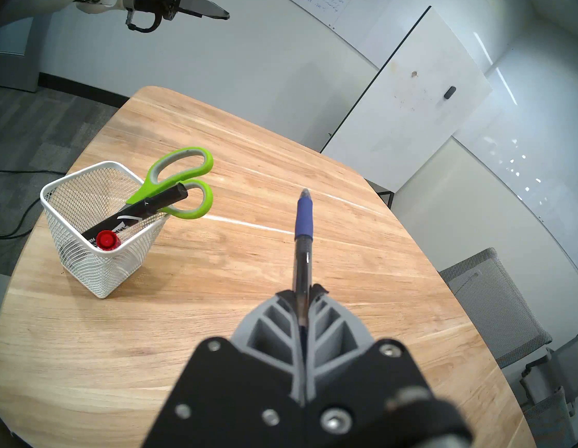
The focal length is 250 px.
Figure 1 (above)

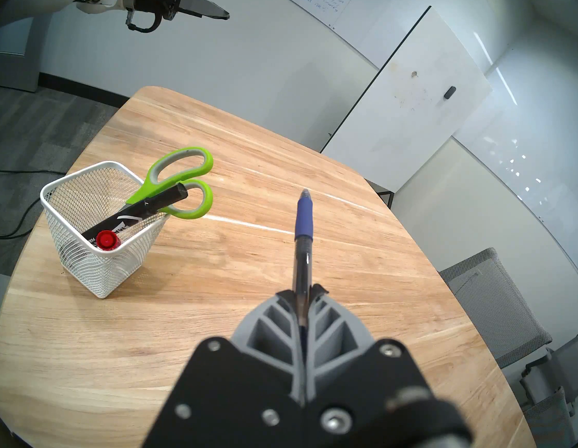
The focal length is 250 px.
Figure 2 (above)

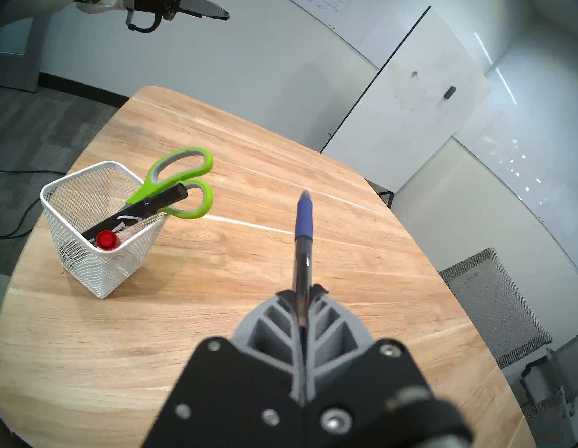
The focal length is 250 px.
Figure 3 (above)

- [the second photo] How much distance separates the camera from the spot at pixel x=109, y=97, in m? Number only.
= 1.726
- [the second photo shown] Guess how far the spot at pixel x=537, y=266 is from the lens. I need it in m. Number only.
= 1.728
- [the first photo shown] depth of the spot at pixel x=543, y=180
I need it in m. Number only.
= 1.781
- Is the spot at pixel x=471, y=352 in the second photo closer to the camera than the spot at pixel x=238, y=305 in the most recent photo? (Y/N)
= N
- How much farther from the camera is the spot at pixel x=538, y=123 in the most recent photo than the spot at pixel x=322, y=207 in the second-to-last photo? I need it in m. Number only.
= 1.136
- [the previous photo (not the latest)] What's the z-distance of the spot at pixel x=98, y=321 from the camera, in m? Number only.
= 0.243
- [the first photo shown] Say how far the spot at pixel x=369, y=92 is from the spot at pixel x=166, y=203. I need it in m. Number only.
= 2.139
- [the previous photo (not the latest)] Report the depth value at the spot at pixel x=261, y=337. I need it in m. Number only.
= 0.090
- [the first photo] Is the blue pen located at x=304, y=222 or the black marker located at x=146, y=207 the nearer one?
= blue pen
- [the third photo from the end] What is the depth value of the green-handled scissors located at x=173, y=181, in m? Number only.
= 0.247
